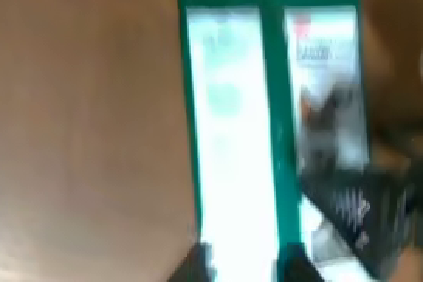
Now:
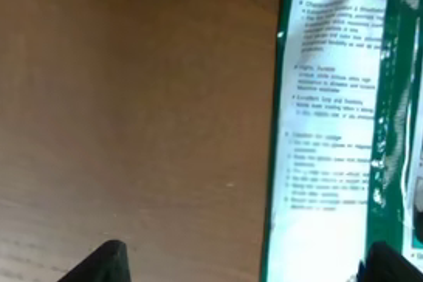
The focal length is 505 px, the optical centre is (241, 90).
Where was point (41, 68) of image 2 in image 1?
[103, 88]
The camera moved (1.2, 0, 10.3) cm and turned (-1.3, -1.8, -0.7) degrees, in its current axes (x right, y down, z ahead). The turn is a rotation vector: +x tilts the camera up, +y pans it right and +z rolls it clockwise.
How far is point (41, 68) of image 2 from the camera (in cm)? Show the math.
Same point in image 1: (103, 88)
Lens distortion: small
Without the rotation = (103, 88) rotated by (1.3, 1.8, 0.7) degrees = (120, 75)
Parallax in x = 120 − 41 = 79 px
Pixels from centre = 120 − 241 = -121 px
Depth = (focal length × move right − pixels from centre × move ahead) / parallax = (505 × 1.2 − (-121) × 10.3) / 79 = (606 − (-1246.3)) / 79 = 1852.3 / 79 = 23.4 cm
